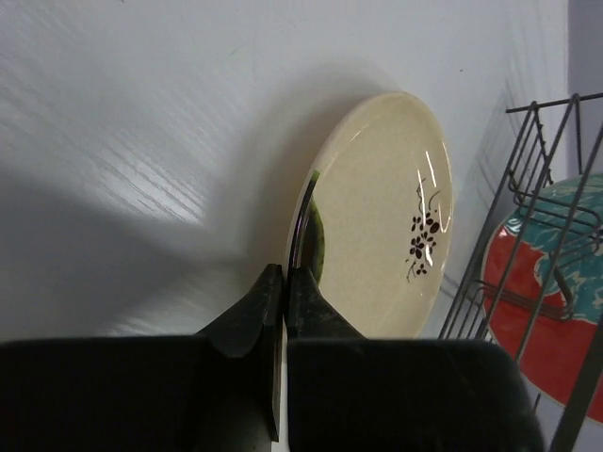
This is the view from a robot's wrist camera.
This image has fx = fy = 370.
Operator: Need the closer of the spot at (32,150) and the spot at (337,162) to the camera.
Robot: The spot at (32,150)
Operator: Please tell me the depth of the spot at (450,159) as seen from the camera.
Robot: 27.4 cm
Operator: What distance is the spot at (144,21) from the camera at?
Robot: 10.6 cm
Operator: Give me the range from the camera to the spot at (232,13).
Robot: 12.4 cm
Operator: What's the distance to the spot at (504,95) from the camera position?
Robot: 32.1 cm
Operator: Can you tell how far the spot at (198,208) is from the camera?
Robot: 13.3 cm
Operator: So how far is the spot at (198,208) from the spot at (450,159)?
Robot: 20.9 cm
